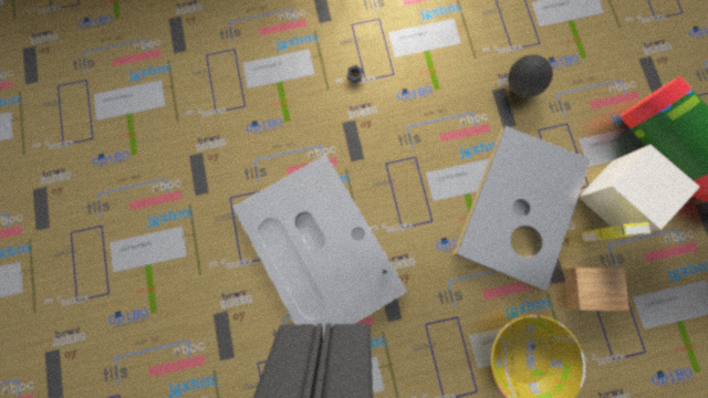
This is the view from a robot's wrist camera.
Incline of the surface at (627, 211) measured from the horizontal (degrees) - 90°
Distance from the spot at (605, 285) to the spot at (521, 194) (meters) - 0.112 meters
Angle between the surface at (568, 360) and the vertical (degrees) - 34°
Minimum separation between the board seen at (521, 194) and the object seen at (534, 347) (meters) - 0.026 meters
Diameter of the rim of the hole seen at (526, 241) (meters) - 0.031 meters
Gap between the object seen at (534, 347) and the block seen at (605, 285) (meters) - 0.024 meters
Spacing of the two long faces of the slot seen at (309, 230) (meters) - 0.020 meters
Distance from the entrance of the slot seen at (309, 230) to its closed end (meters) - 0.012 meters
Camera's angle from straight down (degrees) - 11°
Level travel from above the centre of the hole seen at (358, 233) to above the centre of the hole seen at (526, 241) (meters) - 0.164 meters
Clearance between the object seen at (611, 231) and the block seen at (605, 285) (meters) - 0.027 meters
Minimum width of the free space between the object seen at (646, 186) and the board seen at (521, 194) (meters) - 0.007 meters
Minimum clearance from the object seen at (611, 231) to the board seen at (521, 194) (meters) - 0.020 meters
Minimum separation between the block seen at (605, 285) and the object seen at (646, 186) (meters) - 0.037 meters
